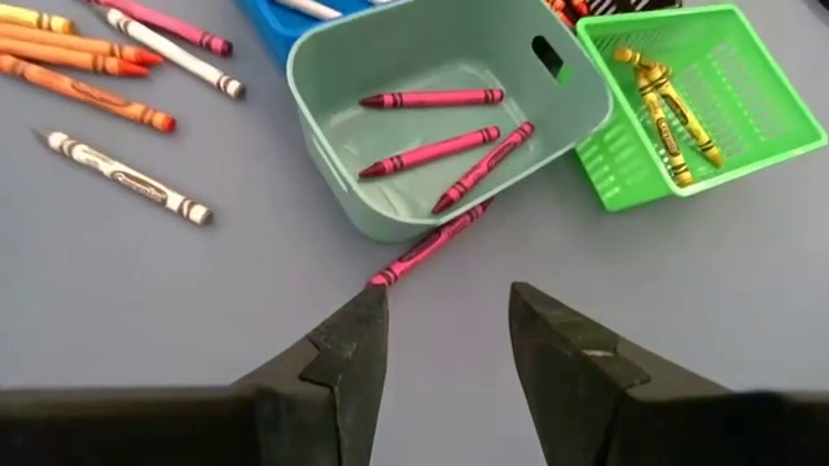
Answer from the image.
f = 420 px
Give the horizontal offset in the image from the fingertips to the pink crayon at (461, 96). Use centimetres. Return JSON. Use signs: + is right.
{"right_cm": 1.9}
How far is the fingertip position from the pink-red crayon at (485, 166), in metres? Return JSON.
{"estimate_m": 0.152}
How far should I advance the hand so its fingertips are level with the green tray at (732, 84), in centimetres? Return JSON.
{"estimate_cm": 21.7}
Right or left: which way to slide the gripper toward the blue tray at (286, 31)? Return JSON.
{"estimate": "left"}
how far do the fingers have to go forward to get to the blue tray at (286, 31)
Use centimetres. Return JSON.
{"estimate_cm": 13.9}
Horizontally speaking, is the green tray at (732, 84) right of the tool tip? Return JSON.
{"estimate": true}
